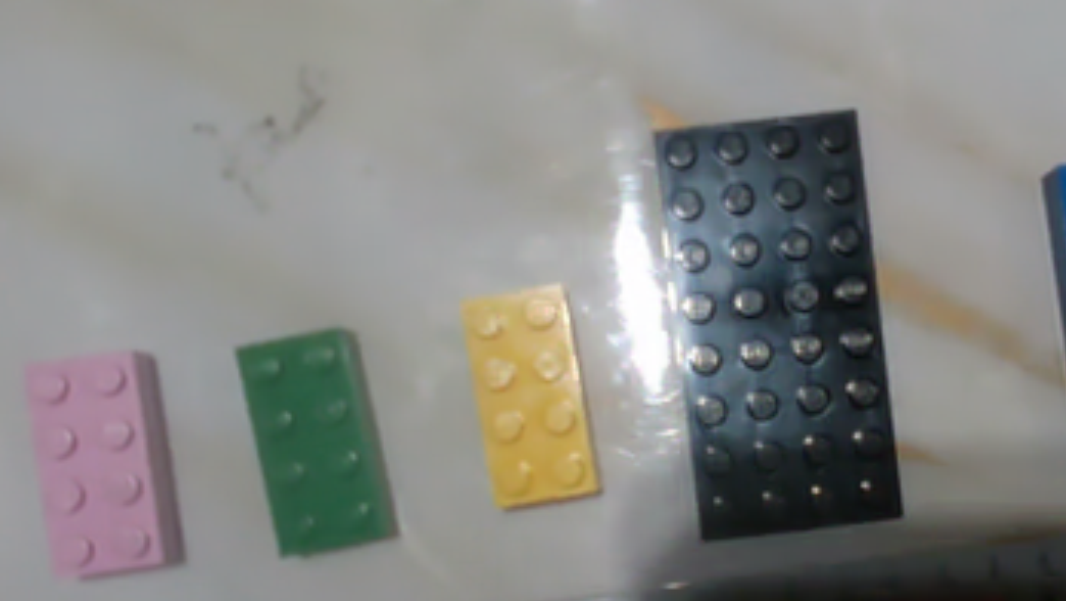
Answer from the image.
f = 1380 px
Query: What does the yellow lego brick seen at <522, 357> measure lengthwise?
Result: 31 mm
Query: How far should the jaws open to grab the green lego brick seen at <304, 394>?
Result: 17 mm
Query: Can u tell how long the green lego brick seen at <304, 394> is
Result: 32 mm
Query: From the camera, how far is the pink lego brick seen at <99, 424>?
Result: 204 mm
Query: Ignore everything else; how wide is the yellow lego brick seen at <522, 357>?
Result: 15 mm
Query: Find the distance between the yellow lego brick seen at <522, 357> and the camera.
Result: 209 mm
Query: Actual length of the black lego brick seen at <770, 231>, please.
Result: 64 mm
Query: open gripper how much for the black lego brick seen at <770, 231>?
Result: 31 mm
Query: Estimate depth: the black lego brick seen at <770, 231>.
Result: 215 mm
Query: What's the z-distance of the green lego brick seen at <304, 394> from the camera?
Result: 206 mm
